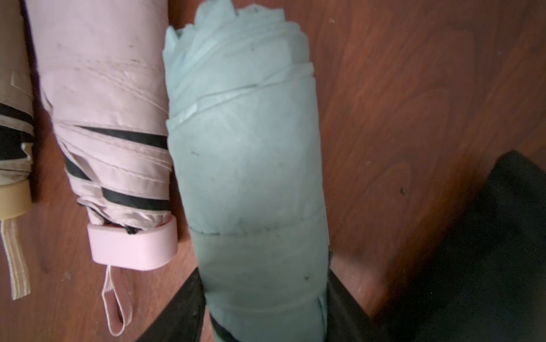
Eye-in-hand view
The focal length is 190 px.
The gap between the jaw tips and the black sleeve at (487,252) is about 9.3cm.
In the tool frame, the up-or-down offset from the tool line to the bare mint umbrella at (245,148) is 6.5cm up.
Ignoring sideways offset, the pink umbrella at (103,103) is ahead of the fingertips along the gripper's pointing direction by 2.7cm.
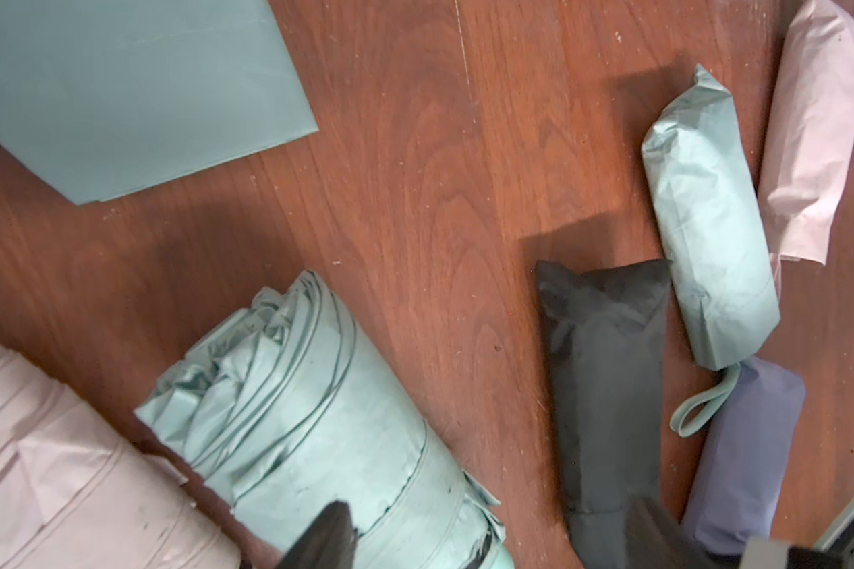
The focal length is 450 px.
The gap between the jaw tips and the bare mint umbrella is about 7.2cm.
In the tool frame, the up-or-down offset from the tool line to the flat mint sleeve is 8.9cm up.
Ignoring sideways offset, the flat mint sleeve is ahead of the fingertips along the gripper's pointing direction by 8.7cm.
